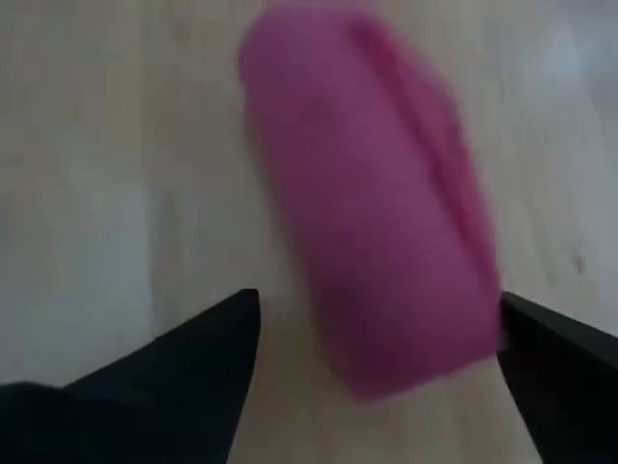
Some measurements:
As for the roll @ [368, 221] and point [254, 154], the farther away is point [254, 154].
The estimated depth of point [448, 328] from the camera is 3.7 inches.
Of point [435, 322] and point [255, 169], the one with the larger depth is point [255, 169].
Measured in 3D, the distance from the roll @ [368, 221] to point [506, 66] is 4.4 inches.
